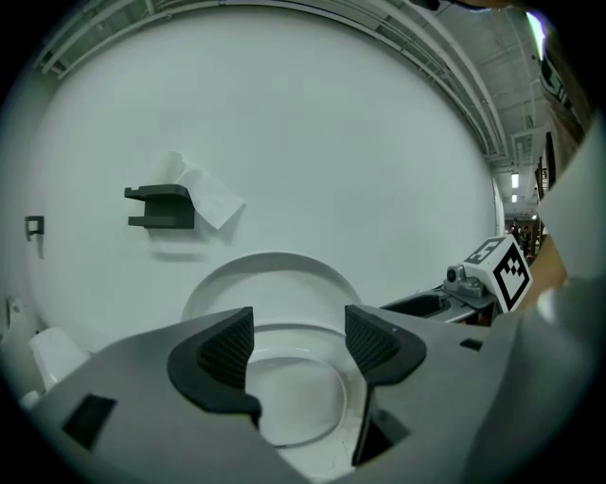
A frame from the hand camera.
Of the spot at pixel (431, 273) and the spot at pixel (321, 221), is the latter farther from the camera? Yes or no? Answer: No.
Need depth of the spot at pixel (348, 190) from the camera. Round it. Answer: 0.46 m.
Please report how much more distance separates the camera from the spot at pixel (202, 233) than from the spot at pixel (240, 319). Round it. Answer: 0.28 m.
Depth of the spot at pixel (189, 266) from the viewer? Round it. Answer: 0.35 m.
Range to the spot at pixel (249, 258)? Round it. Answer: 0.23 m.
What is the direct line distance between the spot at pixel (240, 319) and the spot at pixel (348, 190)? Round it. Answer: 0.49 m.
